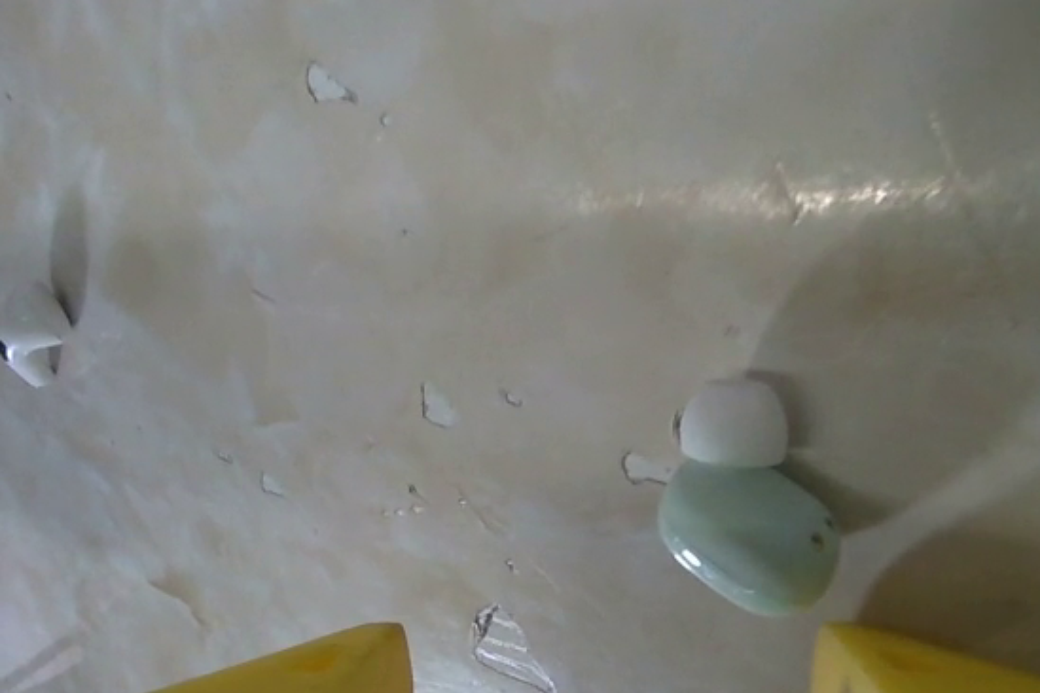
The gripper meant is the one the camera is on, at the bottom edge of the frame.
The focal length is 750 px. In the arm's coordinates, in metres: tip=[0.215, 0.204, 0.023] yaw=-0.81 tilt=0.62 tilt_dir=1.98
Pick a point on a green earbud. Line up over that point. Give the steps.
Green earbud: at (751, 533)
Going straight down, the gripper lands at: (666, 609)
Gap right in the picture ≈ 0.016 m
Gap up in the picture ≈ 0.019 m
Picture right, in the arm's axes = (cos(yaw), sin(yaw)) = (cos(-0.81), sin(-0.81)) = (0.689, -0.724)
Picture up, in the arm's axes = (-sin(yaw), cos(yaw)) = (0.724, 0.689)
Move = gap right * picture right + gap up * picture up = 0.016 * (0.689, -0.724) + 0.019 * (0.724, 0.689) = (0.025, 0.002) m
New position = tip + move = (0.215, 0.204) + (0.025, 0.002) = (0.240, 0.206) m
Length of the move = sqrt(0.025^2 + 0.002^2) = 0.025 m
Lined up to begin with (within 0.02 m)? 0.025 >= 0.02, so no
